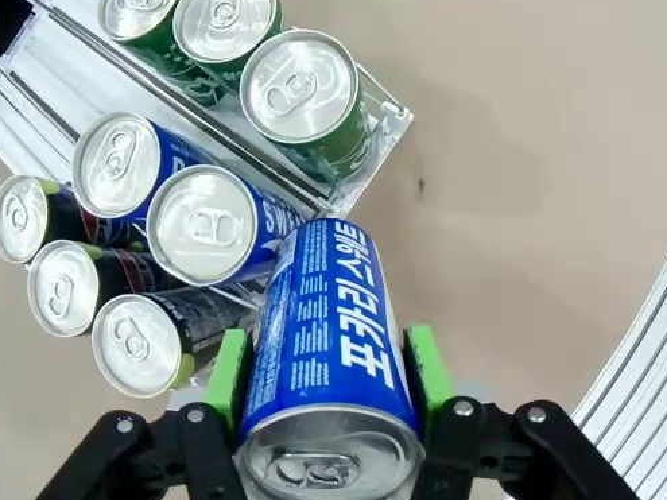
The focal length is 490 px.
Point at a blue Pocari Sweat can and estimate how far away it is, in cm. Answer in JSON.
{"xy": [330, 426], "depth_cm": 10.3}
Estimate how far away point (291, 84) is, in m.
0.205
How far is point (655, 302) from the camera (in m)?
0.414
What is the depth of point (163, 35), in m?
0.229
